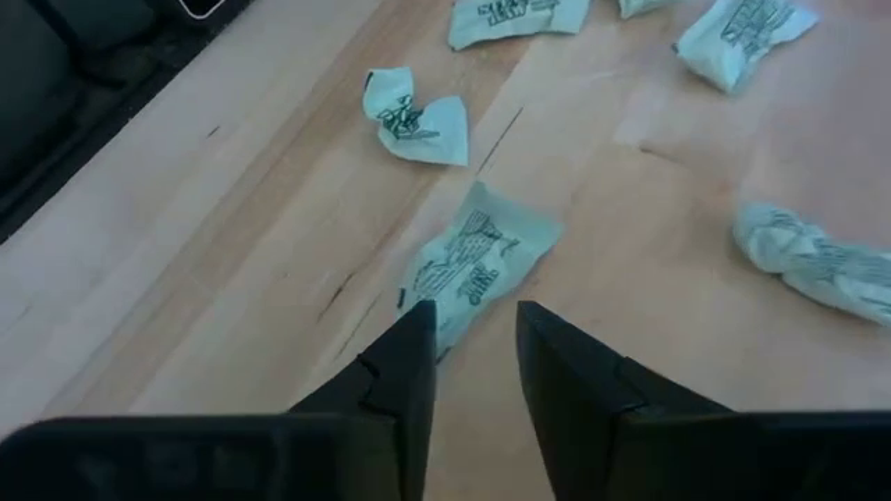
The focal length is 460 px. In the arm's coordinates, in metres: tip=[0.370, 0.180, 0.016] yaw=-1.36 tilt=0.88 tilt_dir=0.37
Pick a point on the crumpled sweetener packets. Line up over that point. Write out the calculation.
Crumpled sweetener packets: pixel (471, 265)
Spot straight below the gripper: (494, 352)
Offset right in the image ≈ -0.005 m
Offset up in the image ≈ 0.025 m
Image right, in the arm's axes = (cos(yaw), sin(yaw)) = (cos(-1.36), sin(-1.36)) = (0.209, -0.978)
Image up, in the arm's axes = (-sin(yaw), cos(yaw)) = (0.978, 0.209)
Move = offset right * image right + offset up * image up = -0.005 * (0.209, -0.978) + 0.025 * (0.978, 0.209) = (0.023, 0.010) m
Goal = tip + move = (0.370, 0.180) + (0.023, 0.010) = (0.393, 0.190) m
Distance to move = sqrt(0.023^2 + 0.010^2) = 0.025 m
Already lined up (within 0.02 m)? 0.025 >= 0.02, so no
